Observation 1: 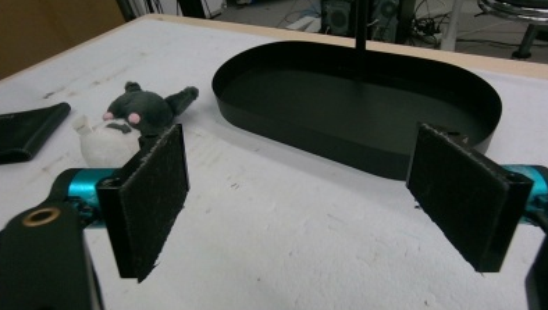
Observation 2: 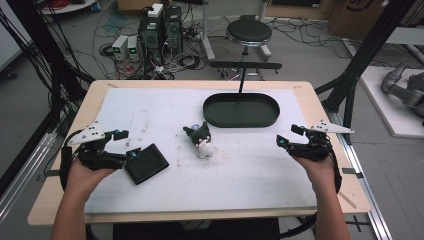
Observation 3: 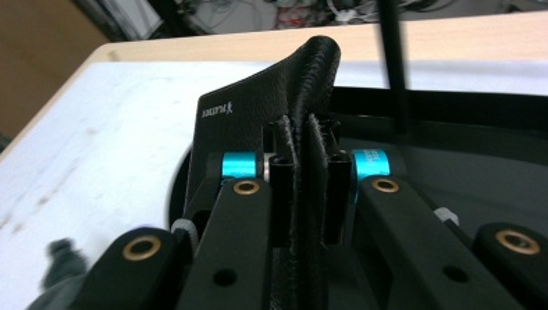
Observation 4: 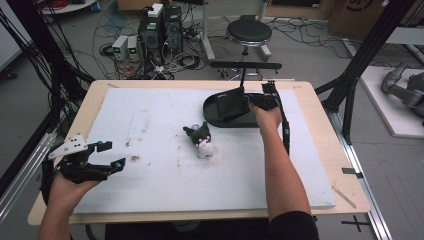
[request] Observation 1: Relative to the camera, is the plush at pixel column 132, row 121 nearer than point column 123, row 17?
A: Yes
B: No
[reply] A
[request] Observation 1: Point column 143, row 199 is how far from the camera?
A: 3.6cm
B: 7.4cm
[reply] B
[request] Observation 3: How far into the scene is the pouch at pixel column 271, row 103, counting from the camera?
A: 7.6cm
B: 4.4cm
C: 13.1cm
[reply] C
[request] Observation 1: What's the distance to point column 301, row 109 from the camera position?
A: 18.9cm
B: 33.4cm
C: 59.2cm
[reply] B
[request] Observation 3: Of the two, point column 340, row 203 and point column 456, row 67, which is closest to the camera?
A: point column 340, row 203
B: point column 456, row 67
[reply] A
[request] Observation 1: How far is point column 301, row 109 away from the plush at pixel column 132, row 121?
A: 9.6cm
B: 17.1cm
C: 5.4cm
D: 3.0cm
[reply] B
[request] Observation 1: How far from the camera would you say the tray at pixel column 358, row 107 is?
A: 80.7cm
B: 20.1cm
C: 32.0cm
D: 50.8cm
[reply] C
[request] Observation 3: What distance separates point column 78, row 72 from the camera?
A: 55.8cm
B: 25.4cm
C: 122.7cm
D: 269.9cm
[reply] A
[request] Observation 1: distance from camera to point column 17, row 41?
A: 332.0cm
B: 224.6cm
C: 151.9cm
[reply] C
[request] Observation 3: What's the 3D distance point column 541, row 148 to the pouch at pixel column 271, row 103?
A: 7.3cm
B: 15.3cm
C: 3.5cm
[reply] B
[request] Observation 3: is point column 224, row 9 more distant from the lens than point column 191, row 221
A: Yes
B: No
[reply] A
